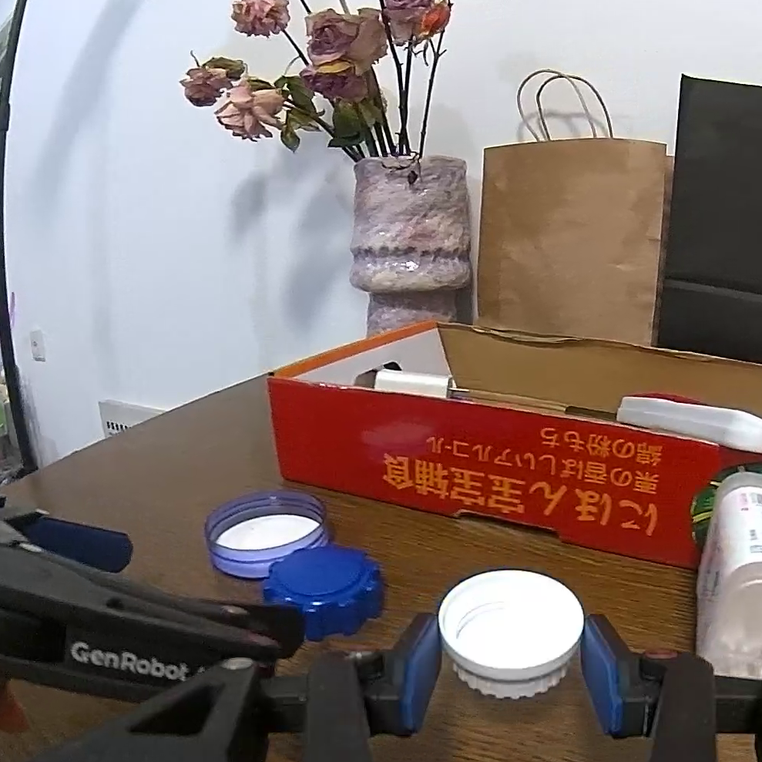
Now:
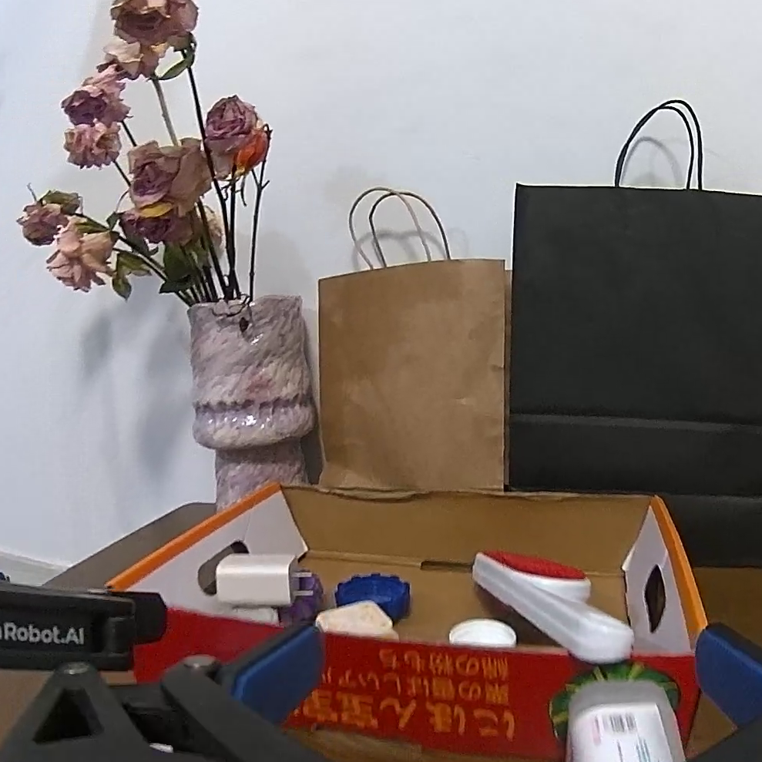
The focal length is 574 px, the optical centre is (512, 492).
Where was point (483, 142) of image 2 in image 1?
[648, 39]
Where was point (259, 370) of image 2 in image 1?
[423, 220]
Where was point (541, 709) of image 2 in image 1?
[684, 505]
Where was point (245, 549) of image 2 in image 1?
[399, 369]
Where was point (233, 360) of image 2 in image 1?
[399, 209]
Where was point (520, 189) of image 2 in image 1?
[685, 79]
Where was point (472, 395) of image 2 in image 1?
[628, 262]
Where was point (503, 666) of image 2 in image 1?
[657, 452]
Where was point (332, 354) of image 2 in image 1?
[494, 216]
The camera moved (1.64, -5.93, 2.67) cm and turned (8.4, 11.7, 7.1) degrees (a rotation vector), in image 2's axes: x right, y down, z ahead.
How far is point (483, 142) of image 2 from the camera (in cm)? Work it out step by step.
Match in image 1: (648, 39)
Lens distortion: too large to triangulate
Depth ≈ 51.1 cm
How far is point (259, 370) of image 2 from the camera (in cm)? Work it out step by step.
Match in image 1: (423, 220)
Lens distortion: too large to triangulate
Depth ≈ 50.0 cm
